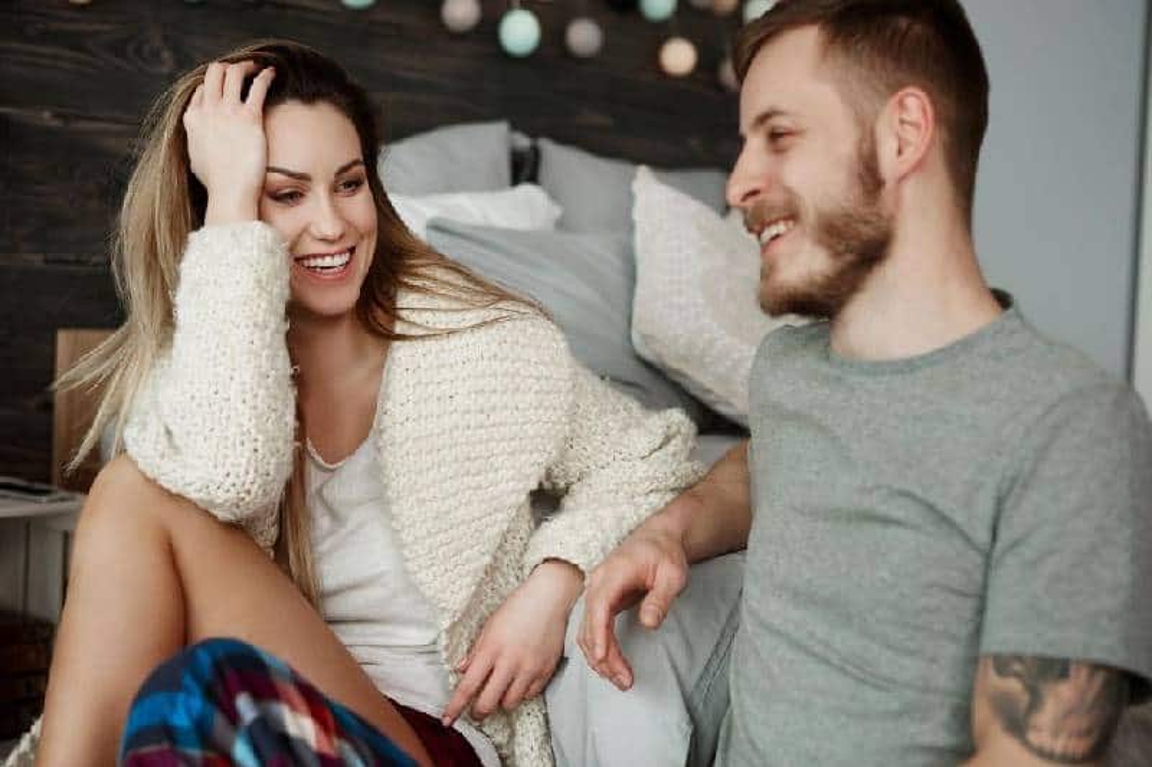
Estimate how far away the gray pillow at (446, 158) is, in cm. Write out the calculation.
Edge pixels: (379, 164), (510, 154)
Real span ≈ 25.7 cm
Apparent span = √((510 − 379)² + (164 − 154)²) = 131 px
Focal length ≈ 1250 px
Distance from the camera = focal length × real span / apparent span = 1250 × 25.7 / 131 = 245.2 cm
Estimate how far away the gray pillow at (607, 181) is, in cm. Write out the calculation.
Edge pixels: (537, 177), (724, 211)
Real span ≈ 39.0 cm
Apparent span = √((724 − 537)² + (211 − 177)²) = 190 px
Distance from the camera = focal length × real span / apparent span = 1250 × 39.0 / 190 = 256.6 cm
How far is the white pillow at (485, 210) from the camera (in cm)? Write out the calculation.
Edge pixels: (398, 214), (560, 206)
Real span ≈ 29.7 cm
Apparent span = √((560 − 398)² + (214 − 206)²) = 162 px
Distance from the camera = focal length × real span / apparent span = 1250 × 29.7 / 162 = 229.2 cm
